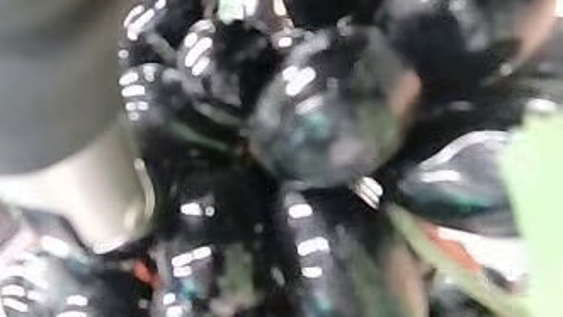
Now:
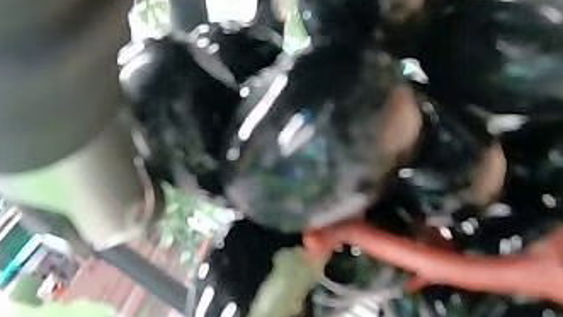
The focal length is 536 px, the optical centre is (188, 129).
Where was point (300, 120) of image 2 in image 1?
moved
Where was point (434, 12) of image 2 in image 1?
moved
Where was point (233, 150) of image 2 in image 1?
moved
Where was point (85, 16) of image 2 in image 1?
on the gripper
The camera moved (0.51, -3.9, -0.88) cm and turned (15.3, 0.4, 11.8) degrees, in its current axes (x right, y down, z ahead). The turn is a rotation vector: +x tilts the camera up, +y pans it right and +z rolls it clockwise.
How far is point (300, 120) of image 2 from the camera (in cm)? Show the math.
Same point in image 1: it moved, so can't triangulate
Estimated depth: about 8.7 cm
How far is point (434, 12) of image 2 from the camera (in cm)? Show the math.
Same point in image 1: it moved, so can't triangulate
Estimated depth: about 9.8 cm
